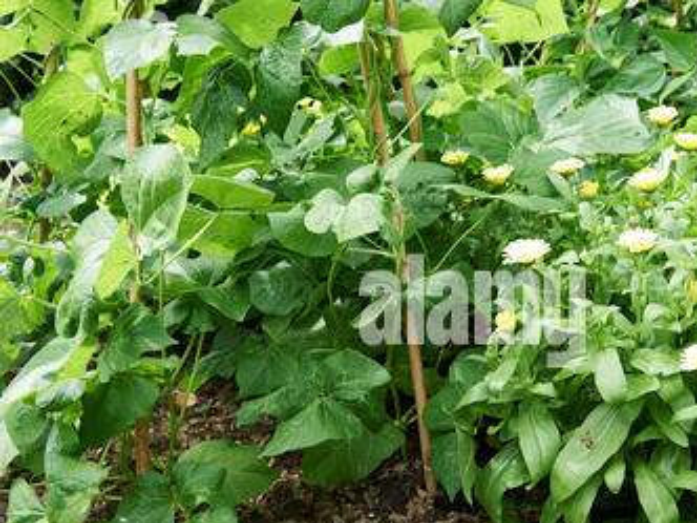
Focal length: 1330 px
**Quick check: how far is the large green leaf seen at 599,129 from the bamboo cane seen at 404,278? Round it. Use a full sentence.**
A straight line from the large green leaf seen at 599,129 to the bamboo cane seen at 404,278 would be 1 ft long.

